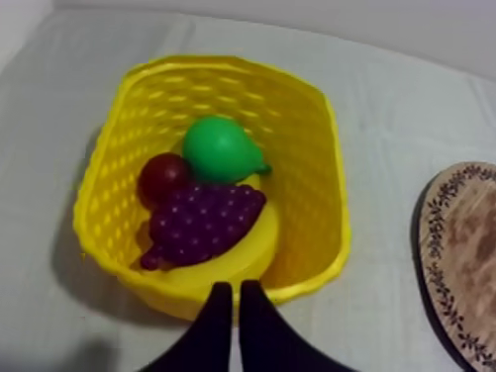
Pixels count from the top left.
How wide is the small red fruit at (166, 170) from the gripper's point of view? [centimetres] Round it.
Looks like 5 centimetres.
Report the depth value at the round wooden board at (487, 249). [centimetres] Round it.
35 centimetres or so.
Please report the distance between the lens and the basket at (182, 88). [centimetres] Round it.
That's 36 centimetres.
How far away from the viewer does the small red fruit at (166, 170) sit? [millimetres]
About 339 millimetres.
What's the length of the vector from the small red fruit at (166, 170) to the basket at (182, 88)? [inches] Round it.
About 3 inches apart.
